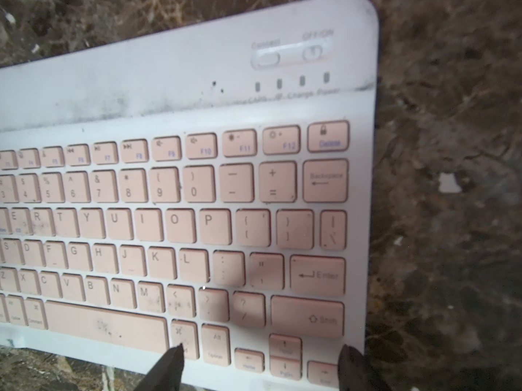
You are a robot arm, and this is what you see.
Range to the white frame strip in centimetres? Return JSON.
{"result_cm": 10.6}
If you measured straight from the white frame strip at pixel (138, 92) to the Delete key at pixel (328, 136) with a ruler, what would you get in centimetres? Return JSON.
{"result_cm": 8.2}
What's the overall length of the Delete key in centimetres? Return JSON.
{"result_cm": 1.4}
Say which is nearer to the lens: the pink-keyed keypad or the Delete key. Return JSON.
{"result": "Delete key"}
